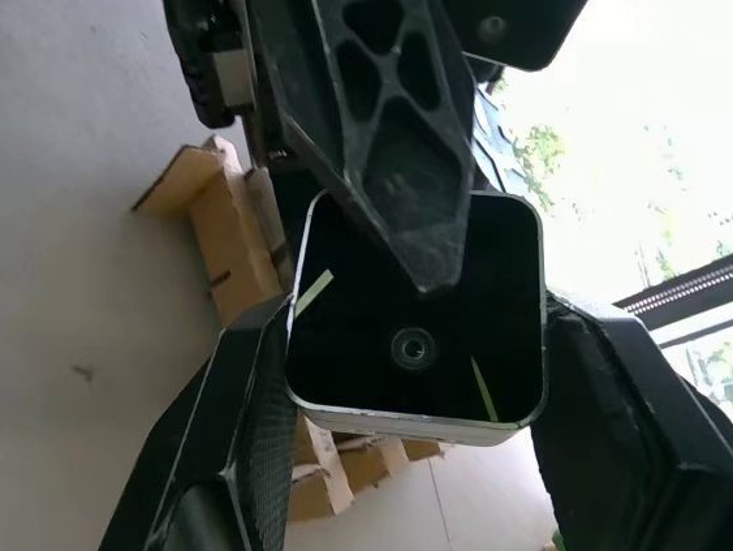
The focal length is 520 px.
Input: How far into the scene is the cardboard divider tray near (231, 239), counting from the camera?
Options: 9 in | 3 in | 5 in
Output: 9 in
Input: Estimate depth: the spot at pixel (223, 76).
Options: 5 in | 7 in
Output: 5 in
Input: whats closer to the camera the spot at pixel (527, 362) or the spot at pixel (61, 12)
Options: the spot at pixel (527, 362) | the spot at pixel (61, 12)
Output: the spot at pixel (527, 362)
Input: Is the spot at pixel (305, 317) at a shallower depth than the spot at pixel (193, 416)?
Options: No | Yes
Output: No
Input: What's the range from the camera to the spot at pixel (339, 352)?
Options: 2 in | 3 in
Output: 3 in
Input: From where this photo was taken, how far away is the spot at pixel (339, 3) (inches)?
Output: 3 in
